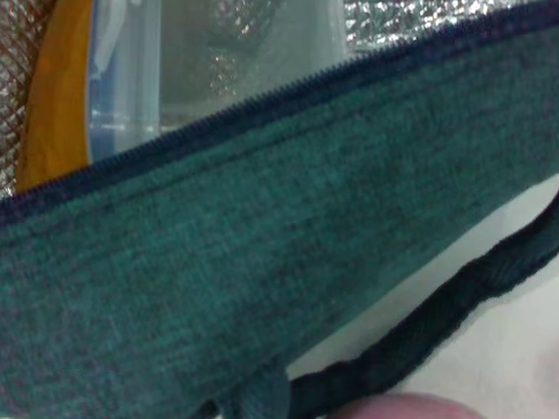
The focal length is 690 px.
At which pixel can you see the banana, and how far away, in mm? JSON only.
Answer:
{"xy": [60, 109], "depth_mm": 243}

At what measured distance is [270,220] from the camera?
0.14 metres

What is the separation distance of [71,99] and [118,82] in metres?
0.09

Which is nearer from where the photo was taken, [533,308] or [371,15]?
[371,15]

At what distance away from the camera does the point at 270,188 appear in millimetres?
139

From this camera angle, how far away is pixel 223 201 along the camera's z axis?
0.14 meters

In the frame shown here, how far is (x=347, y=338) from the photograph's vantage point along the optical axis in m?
0.28

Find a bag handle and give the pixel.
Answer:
(443, 304)

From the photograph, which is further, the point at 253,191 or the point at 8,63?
the point at 8,63

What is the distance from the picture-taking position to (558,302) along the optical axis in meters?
0.27

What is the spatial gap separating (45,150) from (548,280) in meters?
0.20

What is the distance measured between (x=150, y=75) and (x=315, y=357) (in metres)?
0.15

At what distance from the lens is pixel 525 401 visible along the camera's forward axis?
10.02 inches

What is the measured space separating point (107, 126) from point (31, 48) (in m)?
0.12

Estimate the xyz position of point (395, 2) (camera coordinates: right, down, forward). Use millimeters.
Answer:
(36, -64, 214)

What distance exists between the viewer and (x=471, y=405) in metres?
0.26

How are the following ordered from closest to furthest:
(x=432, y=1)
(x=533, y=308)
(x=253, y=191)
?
(x=253, y=191) < (x=432, y=1) < (x=533, y=308)

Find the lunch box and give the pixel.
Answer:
(235,28)

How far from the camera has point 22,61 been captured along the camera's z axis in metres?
0.26

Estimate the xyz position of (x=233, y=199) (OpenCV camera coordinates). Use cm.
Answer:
(-0.9, -0.2, 13.9)
